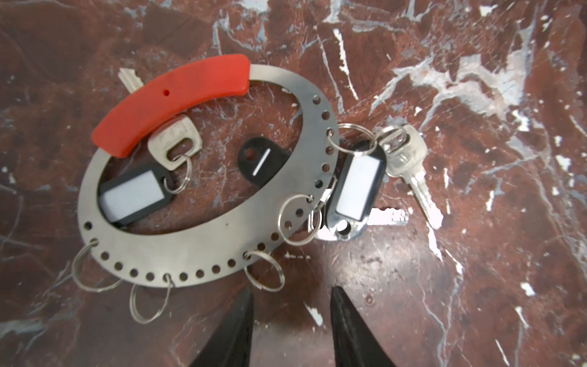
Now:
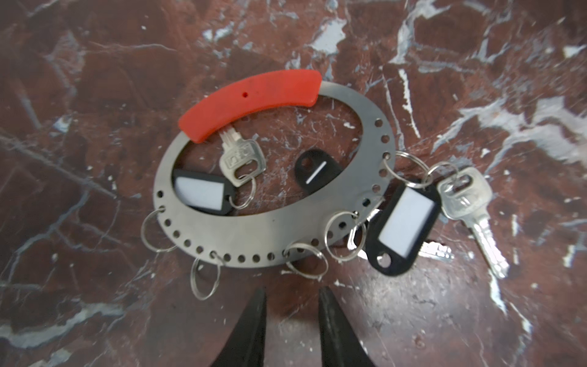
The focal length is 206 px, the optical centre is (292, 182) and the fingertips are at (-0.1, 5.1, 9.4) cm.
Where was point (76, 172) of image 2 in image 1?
out of view
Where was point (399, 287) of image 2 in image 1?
[347, 250]
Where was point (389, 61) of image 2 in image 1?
[323, 20]
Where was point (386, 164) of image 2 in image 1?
[331, 141]
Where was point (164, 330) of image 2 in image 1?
[99, 336]
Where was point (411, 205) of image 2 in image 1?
[360, 171]
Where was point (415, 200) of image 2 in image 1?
[363, 165]
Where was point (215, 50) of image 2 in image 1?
[127, 7]
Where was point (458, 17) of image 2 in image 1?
out of view
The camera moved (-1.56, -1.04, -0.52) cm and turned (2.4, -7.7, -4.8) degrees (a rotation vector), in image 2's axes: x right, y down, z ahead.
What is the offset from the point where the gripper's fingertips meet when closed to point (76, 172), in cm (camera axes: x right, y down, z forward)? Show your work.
In image 1: out of view, so can't triangulate
Estimated depth ≈ 13.0 cm
Right of the camera = (x − centre x) × depth / focal length = (76 − 292) × 13.0 / 206 = -13.6 cm
Down from the camera = (y − centre y) × depth / focal length = (172 − 182) × 13.0 / 206 = -0.6 cm
Offset = (right, down, depth) − fingertips = (-13.6, -0.6, 13.0) − (-0.1, 5.1, 9.4) = (-13.5, -5.7, 3.6) cm
Is that point where the fingertips would close? no
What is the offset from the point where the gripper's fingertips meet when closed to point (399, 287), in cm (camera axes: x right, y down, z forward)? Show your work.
In image 1: (347, 250)
Lens distortion: small
With the camera's turn undone = (347, 250) rotated by (-2.4, 7.7, 4.8) degrees = (372, 269)
Disparity in x = 372 − 399 = -27 px
Pixels from centre = 372 − 292 = 80 px
Depth = (focal length × move right − pixels from centre × move ahead) / disparity = (206 × (-1.56) − 80 × (-0.52)) / (-27) = (-321.36 − (-41.6)) / (-27) = -279.76 / (-27) = 10.4 cm
Right of the camera ≈ 5.4 cm
Down from the camera ≈ 4.9 cm
Offset = (right, down, depth) − fingertips = (5.4, 4.9, 10.4) − (-0.1, 5.1, 9.4) = (5.5, -0.2, 1.0) cm
Is that point where the fingertips would close? no
